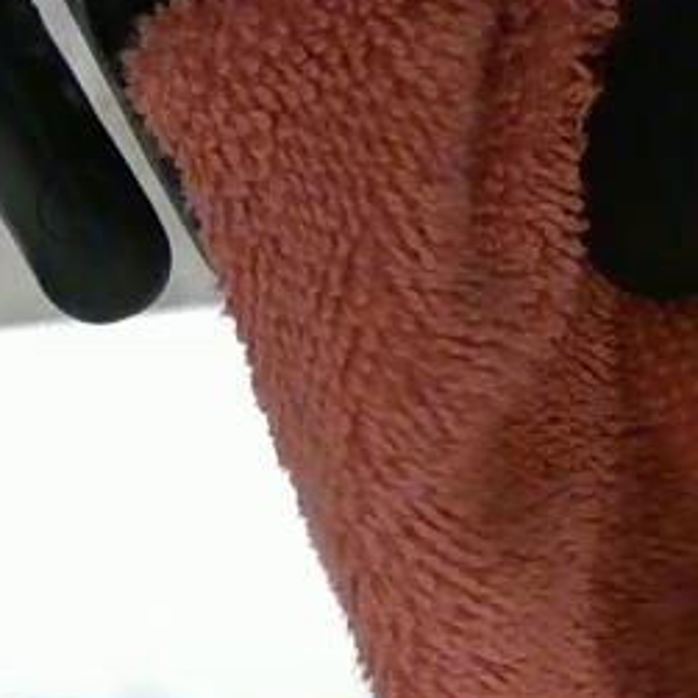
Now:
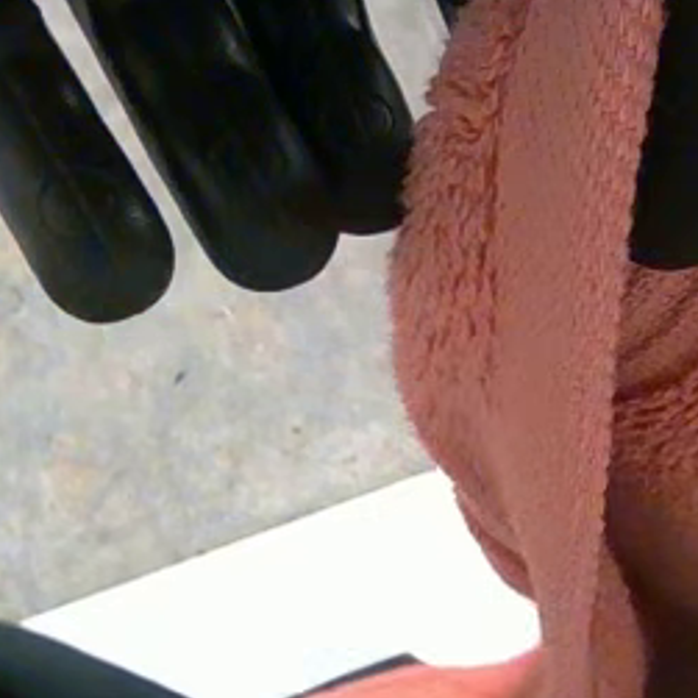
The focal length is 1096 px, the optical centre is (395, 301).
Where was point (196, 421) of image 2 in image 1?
out of view
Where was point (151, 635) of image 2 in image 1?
out of view
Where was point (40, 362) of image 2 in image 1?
out of view
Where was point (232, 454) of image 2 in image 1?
out of view
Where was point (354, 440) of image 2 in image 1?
out of view
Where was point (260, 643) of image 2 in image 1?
out of view
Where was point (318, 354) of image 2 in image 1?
out of view
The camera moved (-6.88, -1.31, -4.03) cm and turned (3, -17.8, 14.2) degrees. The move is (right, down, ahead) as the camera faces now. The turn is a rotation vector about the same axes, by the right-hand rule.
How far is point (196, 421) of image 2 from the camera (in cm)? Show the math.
Match in image 1: out of view, so can't triangulate
Depth by eye ≈ 61.1 cm
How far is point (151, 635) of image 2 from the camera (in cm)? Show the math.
Match in image 1: out of view, so can't triangulate
Depth by eye ≈ 51.0 cm
